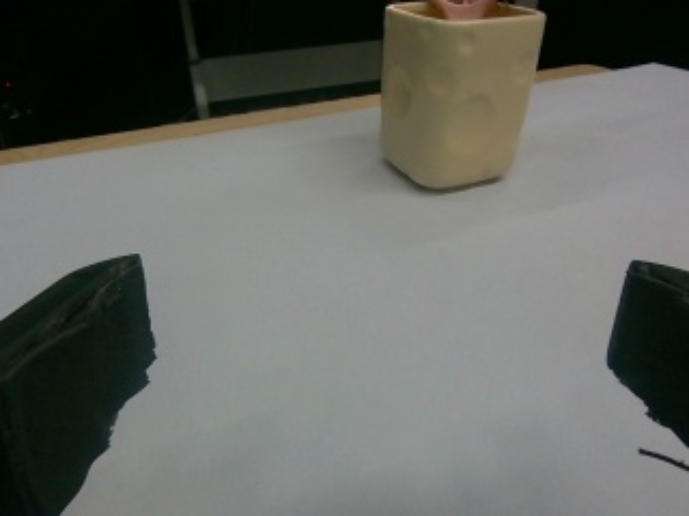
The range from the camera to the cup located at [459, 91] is 28.6 centimeters.
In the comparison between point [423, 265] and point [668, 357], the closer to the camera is point [668, 357].
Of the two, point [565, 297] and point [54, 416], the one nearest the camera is point [54, 416].
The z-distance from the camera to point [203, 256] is 27.1 centimeters.
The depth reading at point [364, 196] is 32.8 centimeters.
